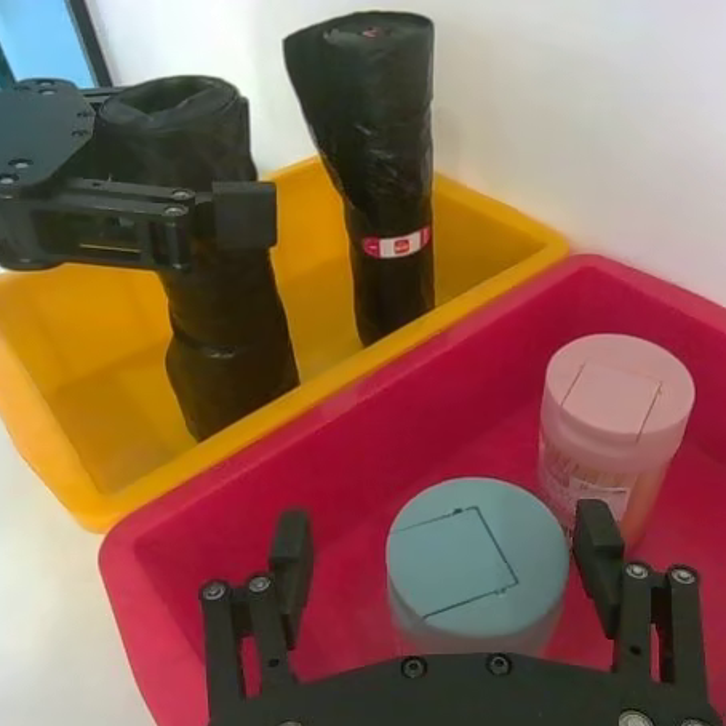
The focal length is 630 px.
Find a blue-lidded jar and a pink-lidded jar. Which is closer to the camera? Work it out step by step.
Blue-lidded jar: pixel (477, 570), depth ≈ 16.1 cm
Pink-lidded jar: pixel (614, 410), depth ≈ 20.2 cm
Depths: 16.1 < 20.2
Closer to the camera: blue-lidded jar
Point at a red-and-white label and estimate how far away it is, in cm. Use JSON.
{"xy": [397, 245], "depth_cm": 29.1}
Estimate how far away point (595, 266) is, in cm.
28.5
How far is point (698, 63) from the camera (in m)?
0.228
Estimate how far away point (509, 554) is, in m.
0.164
